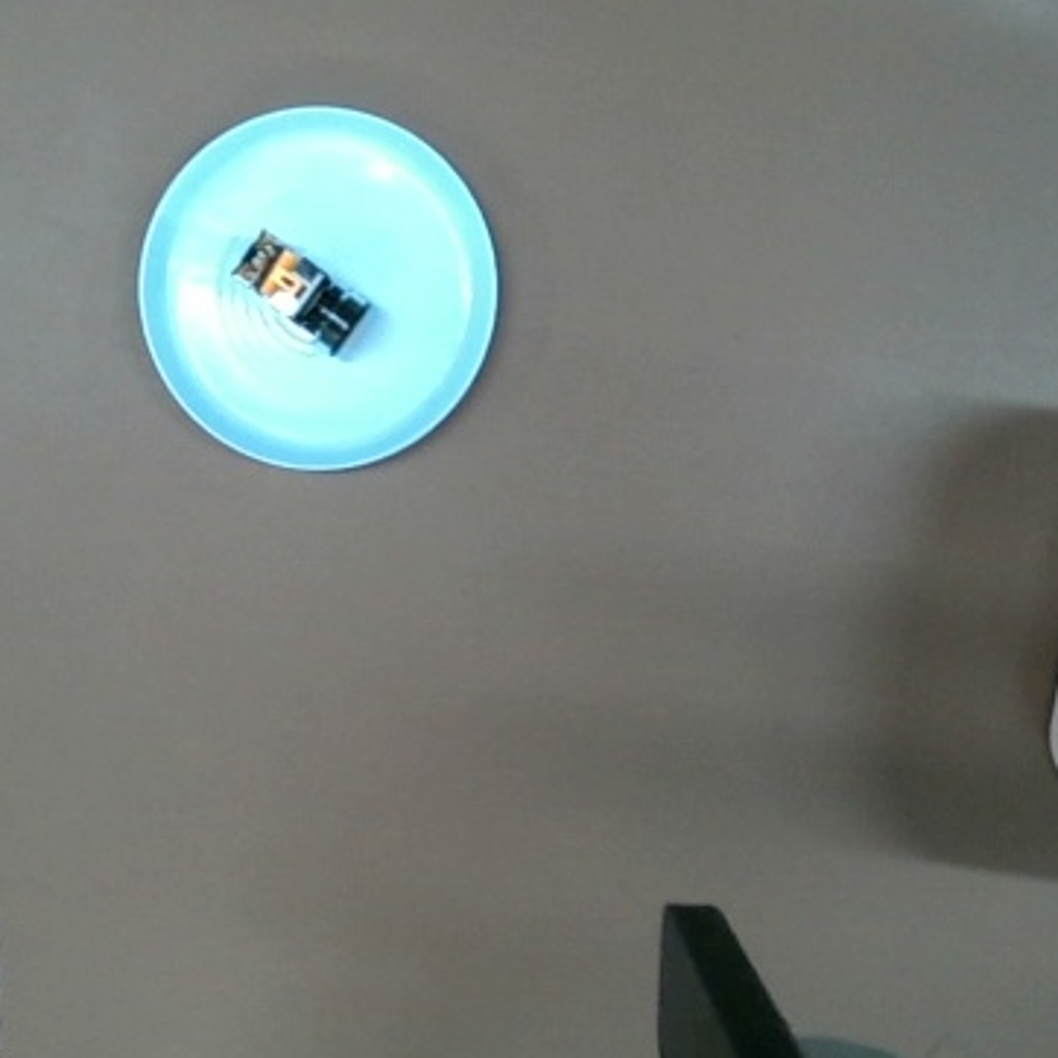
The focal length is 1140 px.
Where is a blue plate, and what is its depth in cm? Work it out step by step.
Location: (340, 182)
Opposite edges: (318, 109), (318, 469)
Span in pixels = 469 - 109 = 360 px
Real span ≈ 18.5 cm
Distance from the camera = focal length * real span / span in pixels = 1140 * 18.5 / 360 = 58.6 cm
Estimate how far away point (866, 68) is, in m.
0.589
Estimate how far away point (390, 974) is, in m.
0.642
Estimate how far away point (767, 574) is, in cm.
61.6
